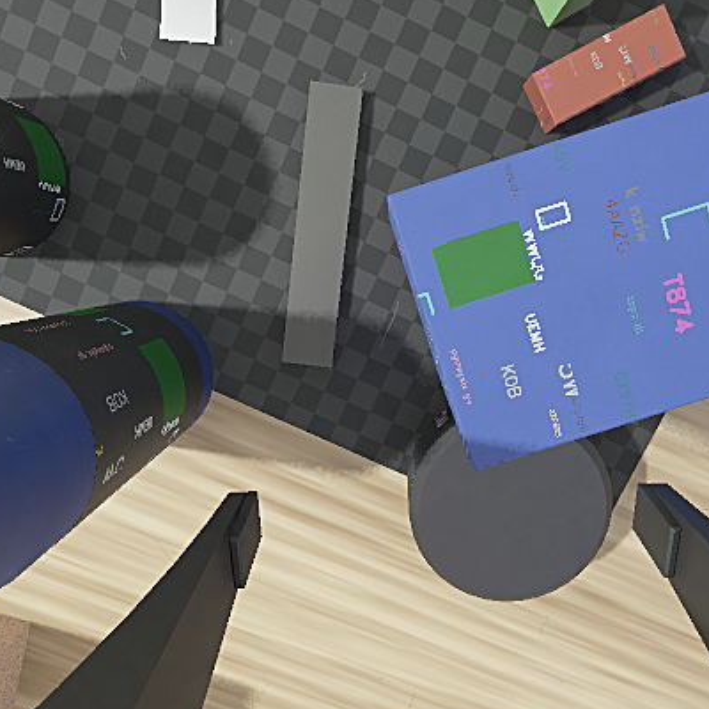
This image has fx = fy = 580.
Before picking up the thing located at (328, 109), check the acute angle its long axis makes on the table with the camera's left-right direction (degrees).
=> 84 deg.
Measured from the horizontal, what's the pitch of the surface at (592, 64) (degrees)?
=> 0 deg.
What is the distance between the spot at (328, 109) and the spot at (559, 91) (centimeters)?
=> 9 centimeters.
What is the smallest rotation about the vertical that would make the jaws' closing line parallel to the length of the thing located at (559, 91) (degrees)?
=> 27 deg.
